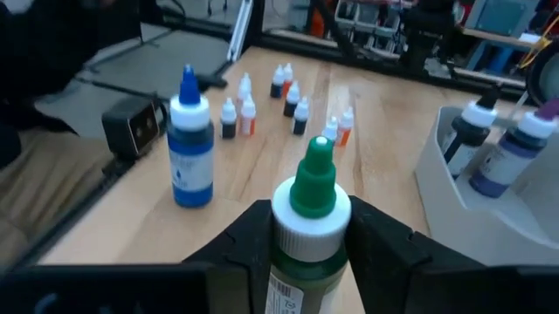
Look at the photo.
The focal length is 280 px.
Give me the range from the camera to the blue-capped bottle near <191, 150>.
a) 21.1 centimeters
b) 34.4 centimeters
a)
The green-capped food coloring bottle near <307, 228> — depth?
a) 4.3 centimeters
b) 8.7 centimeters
b)
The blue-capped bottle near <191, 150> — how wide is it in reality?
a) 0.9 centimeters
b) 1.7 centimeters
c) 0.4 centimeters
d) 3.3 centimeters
d)
